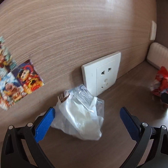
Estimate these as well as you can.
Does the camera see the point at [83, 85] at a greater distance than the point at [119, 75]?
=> no
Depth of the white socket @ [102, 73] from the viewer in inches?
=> around 5.2 inches
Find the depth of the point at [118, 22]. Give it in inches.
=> around 3.6 inches
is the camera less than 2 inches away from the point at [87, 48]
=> no
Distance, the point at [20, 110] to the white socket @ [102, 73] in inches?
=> around 5.9 inches
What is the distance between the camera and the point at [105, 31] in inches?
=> around 3.7 inches
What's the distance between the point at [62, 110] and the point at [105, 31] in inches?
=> around 4.9 inches
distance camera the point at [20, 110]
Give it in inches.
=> around 3.5 inches
